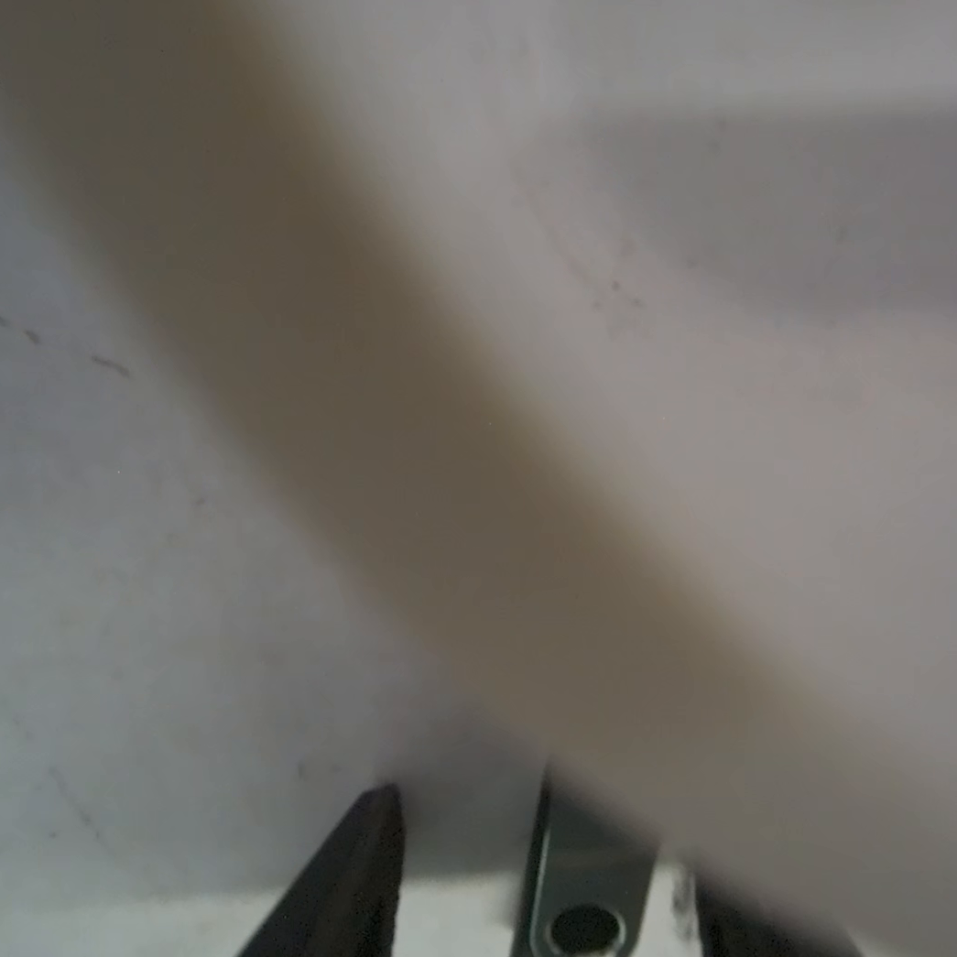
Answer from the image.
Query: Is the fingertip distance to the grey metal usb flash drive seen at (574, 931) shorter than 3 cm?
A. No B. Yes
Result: B.
